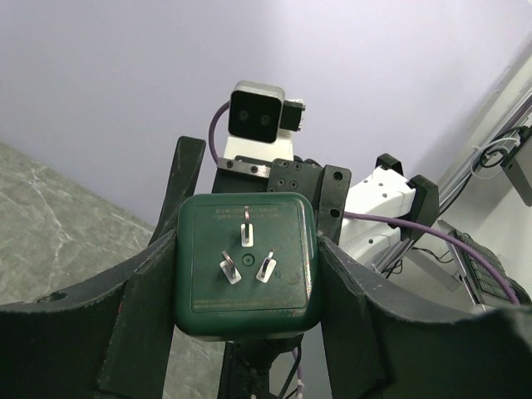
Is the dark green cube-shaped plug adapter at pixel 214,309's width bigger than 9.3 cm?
no
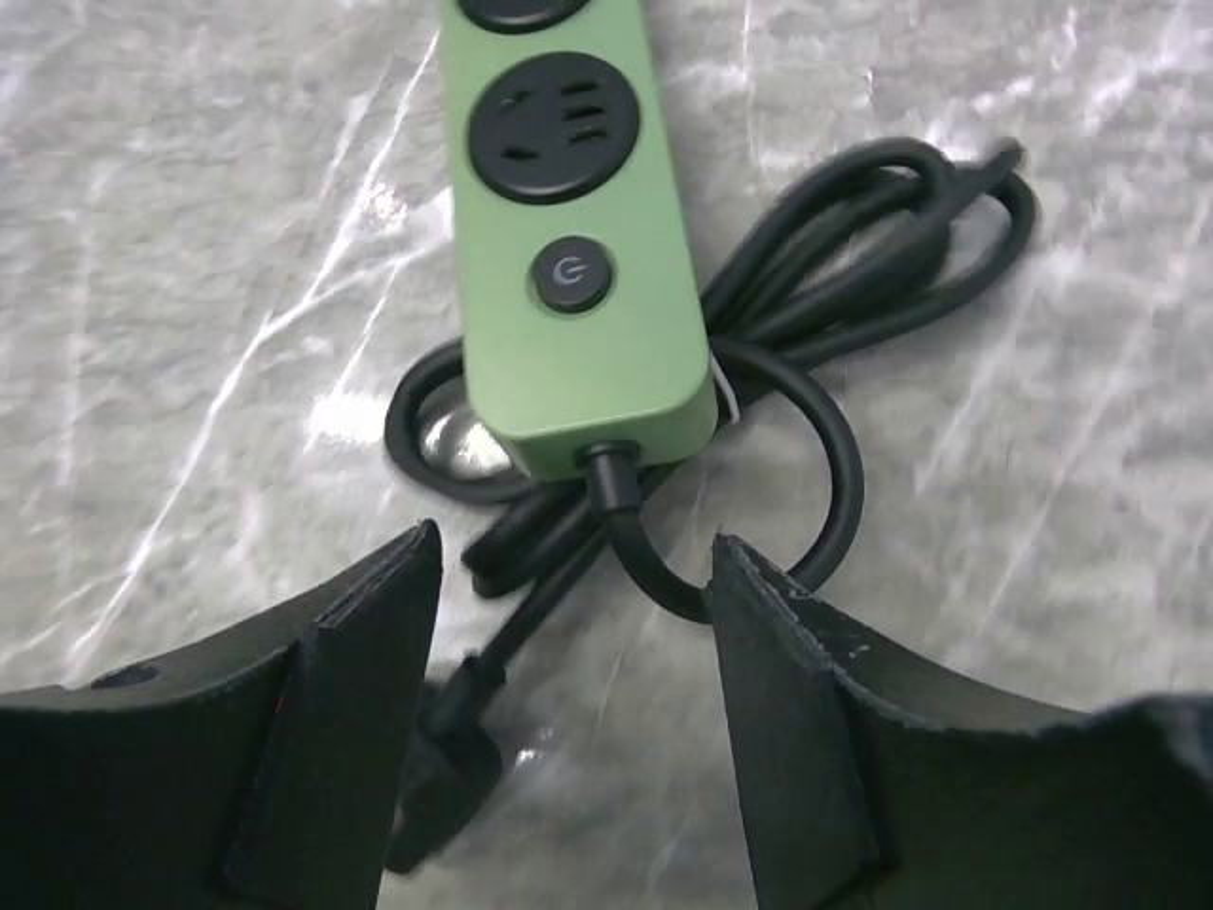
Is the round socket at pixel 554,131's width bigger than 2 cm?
yes
